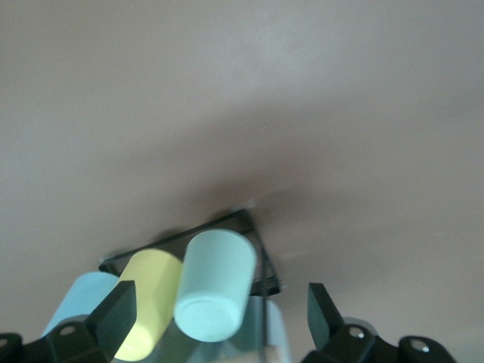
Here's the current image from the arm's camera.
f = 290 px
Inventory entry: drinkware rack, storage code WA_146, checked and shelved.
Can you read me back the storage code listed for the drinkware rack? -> WA_146
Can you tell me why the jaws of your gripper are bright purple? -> They aren't purple; they're black.
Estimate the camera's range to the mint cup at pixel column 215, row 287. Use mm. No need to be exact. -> About 245mm from the camera.
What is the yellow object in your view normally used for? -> It is a cup, normally used for holding drinks.
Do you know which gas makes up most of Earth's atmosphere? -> Nitrogen
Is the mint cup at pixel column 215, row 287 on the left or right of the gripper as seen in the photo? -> Left, that's it.
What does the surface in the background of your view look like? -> A plain, smooth greyish surface.
